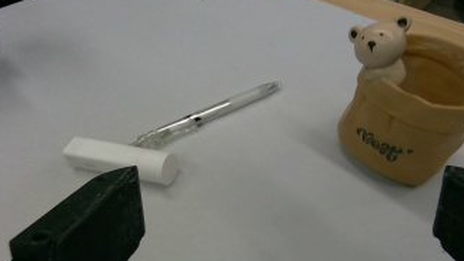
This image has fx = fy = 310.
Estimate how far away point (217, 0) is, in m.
0.425
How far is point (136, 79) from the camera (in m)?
0.324
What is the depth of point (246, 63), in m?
0.329
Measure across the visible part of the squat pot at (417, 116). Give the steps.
Real size ≈ 9.6 cm
Edge pixels: (369, 166), (437, 37)
Apparent size = √((437 - 369)² + (166 - 37)²) = 146 px
